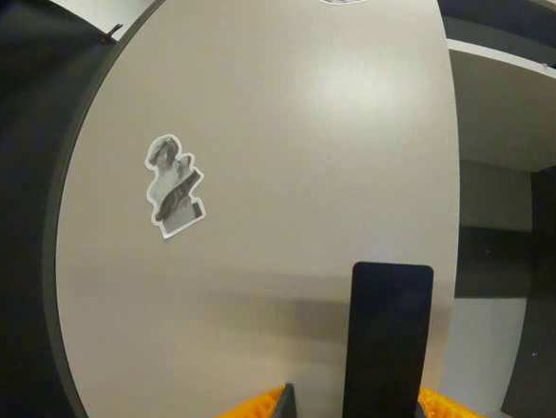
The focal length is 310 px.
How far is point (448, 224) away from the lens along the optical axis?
122mm

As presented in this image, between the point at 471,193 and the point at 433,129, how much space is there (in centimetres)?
29.5

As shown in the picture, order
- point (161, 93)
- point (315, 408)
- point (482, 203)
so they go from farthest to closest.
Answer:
point (482, 203) > point (161, 93) > point (315, 408)

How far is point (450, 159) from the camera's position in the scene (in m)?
0.128

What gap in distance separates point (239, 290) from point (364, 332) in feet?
0.213

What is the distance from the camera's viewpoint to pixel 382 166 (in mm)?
134

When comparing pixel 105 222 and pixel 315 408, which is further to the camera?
pixel 105 222

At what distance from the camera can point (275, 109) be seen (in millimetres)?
150

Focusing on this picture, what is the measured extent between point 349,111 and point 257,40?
0.086 m

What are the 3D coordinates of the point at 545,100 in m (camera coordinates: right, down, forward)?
(0.212, -0.121, 0.170)

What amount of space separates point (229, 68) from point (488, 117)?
9.40 inches

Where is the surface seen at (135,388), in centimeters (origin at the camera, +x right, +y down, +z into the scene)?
(-9.5, 11.2, 13.8)

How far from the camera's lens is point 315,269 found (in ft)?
0.429

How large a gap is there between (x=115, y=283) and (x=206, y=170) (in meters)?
0.086

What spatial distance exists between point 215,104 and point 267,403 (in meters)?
0.171

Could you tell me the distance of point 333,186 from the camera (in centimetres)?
13.6

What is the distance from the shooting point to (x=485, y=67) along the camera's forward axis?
163 millimetres

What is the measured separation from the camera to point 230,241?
14.1cm

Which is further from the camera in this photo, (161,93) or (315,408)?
(161,93)

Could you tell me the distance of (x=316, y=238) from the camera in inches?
5.25

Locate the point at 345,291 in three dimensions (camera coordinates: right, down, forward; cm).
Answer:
(2.9, 4.1, 12.6)

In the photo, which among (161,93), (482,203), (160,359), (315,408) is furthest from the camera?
(482,203)
